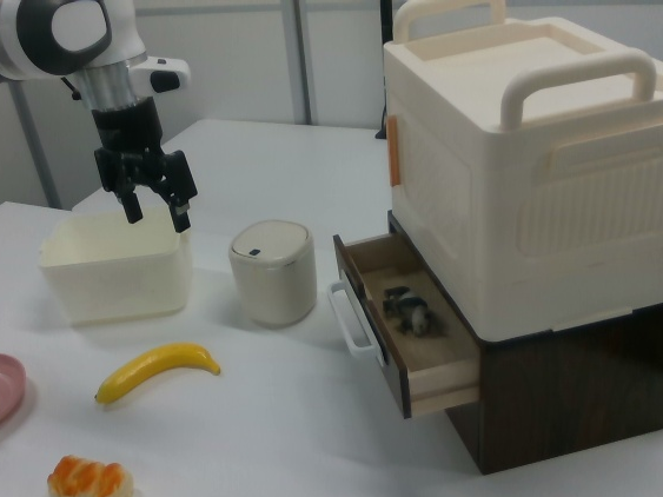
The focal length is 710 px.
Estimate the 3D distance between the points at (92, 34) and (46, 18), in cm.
5.4
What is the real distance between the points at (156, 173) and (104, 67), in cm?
13.9
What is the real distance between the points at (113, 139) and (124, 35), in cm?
11.8
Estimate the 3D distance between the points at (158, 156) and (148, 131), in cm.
3.1
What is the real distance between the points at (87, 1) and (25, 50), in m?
0.083
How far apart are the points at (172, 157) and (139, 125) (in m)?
0.053
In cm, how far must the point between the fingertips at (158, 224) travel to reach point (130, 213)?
4.5
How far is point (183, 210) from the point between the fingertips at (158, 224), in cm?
6.1
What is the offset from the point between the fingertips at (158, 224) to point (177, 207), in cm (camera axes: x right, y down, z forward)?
3.3, -1.6, -5.3
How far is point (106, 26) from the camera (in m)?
0.754
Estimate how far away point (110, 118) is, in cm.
83.0
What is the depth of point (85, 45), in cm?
73.1
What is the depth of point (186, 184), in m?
0.872
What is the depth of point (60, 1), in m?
0.702
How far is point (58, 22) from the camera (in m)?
0.704
